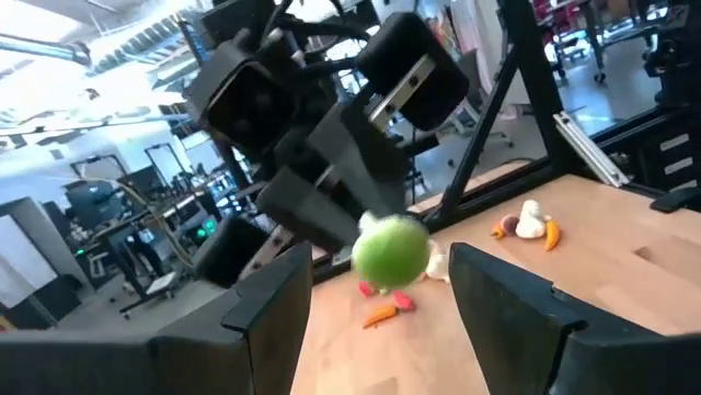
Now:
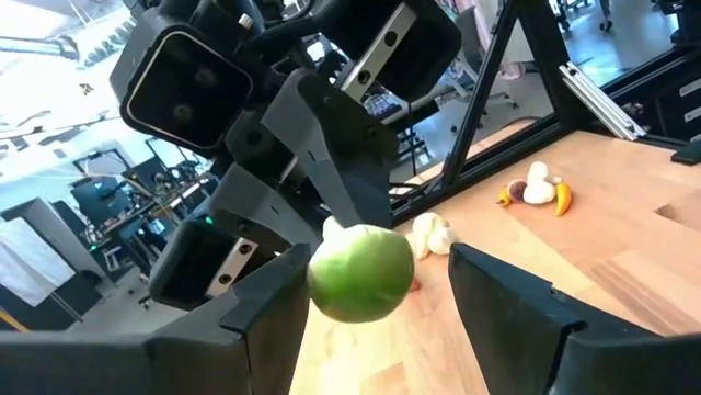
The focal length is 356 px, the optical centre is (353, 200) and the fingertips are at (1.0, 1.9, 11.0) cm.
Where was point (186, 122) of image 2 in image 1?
[245, 132]
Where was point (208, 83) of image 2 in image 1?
[264, 104]
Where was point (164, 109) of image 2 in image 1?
[229, 121]
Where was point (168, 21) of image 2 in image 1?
[243, 54]
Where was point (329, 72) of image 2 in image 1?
[362, 104]
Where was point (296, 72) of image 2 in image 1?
[339, 103]
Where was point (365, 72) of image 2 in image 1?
[391, 106]
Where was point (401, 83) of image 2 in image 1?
[416, 117]
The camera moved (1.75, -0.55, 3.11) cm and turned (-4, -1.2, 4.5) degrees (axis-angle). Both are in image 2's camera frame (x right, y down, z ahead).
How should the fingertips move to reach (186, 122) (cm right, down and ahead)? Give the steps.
In image 1: (245, 132)
Lens distortion: small
Without the rotation = (245, 132) rotated by (4, 1.2, -4.5) degrees = (246, 115)
Shift in x = 246 - 186 = 60 px
Pixels from centre = 246 - 353 = -107 px
Depth = (focal length * move right - pixels from centre * move ahead) / shift = (356 * 1.75 - (-107) * 3.11) / 60 = (623 - (-332.77)) / 60 = 955.77 / 60 = 15.9 cm
Right of the camera = (x - centre x) * depth / focal length = (186 - 353) * 15.9 / 356 = -7.5 cm
Down from the camera = (y - centre y) * depth / focal length = (122 - 200) * 15.9 / 356 = -3.5 cm
Offset = (right, down, depth) - fingertips = (-7.5, -3.5, 15.9) - (1.0, 1.9, 11.0) = (-8.5, -5.4, 4.9) cm
Between the fingers? no
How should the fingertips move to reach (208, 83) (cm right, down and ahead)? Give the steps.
In image 1: (264, 104)
Lens distortion: small
Without the rotation = (264, 104) rotated by (4, 1.2, -4.5) degrees = (262, 85)
Shift in x = 262 - 208 = 54 px
Pixels from centre = 262 - 353 = -91 px
Depth = (focal length * move right - pixels from centre * move ahead) / shift = (356 * 1.75 - (-91) * 3.11) / 54 = (623 - (-283.01)) / 54 = 906.01 / 54 = 16.8 cm
Right of the camera = (x - centre x) * depth / focal length = (208 - 353) * 16.8 / 356 = -6.8 cm
Down from the camera = (y - centre y) * depth / focal length = (83 - 200) * 16.8 / 356 = -5.5 cm
Offset = (right, down, depth) - fingertips = (-6.8, -5.5, 16.8) - (1.0, 1.9, 11.0) = (-7.8, -7.4, 5.8) cm
Between the fingers? no
